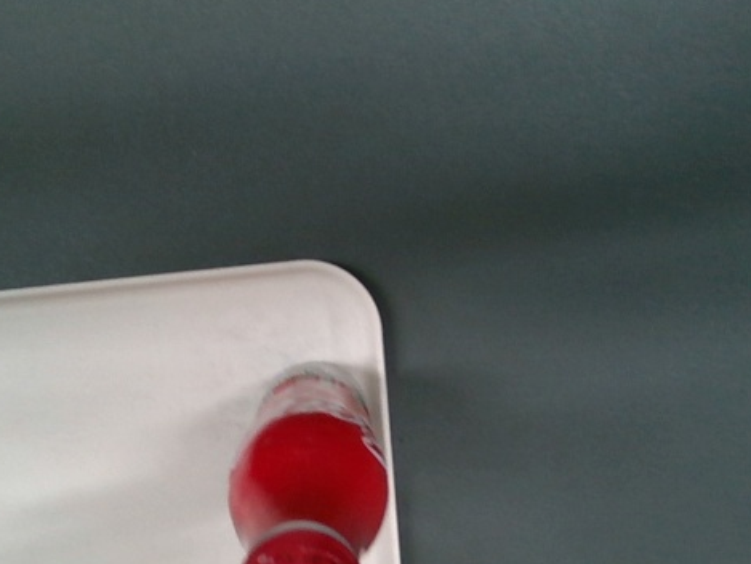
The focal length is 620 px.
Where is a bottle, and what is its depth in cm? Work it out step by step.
Location: (309, 470)
Opposite edges: (234, 521), (381, 521)
Apparent span = 381 − 234 = 147 px
True span ≈ 4.4 cm
Depth = focal length × true span ÷ apparent span = 620 × 4.4 ÷ 147 = 18.6 cm
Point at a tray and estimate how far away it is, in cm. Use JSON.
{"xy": [4, 444], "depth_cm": 30.1}
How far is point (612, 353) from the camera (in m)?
0.302
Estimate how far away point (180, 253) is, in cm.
29.0
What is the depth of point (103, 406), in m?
0.299
